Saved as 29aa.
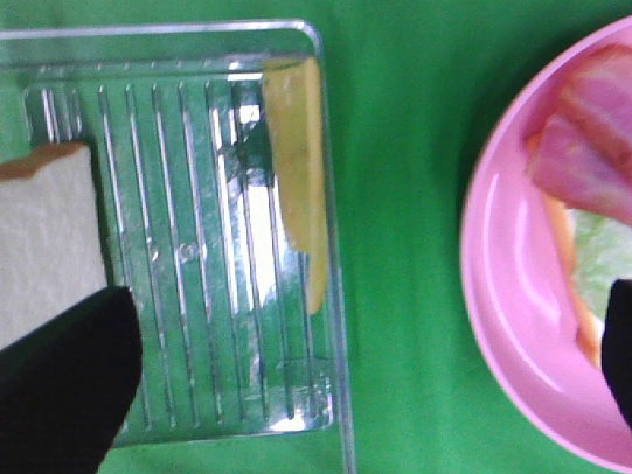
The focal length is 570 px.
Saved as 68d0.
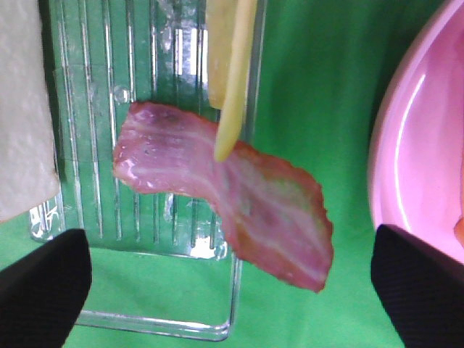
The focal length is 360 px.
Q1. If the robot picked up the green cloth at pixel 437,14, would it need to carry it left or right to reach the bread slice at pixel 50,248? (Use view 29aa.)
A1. Left

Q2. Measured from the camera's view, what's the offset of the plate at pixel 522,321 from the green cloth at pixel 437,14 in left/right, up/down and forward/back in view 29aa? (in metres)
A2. 0.042 m to the right, 0.138 m down, 0.020 m forward

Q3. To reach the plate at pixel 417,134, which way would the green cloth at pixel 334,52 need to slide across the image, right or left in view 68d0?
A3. Right

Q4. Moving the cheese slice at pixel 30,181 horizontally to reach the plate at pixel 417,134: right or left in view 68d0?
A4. Right

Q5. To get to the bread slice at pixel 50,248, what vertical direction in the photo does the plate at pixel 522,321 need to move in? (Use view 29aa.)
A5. Up

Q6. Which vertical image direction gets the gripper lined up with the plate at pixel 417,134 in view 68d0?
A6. Up

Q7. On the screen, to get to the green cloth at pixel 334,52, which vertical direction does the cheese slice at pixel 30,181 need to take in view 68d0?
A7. Up

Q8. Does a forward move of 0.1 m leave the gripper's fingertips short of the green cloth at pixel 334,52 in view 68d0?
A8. No

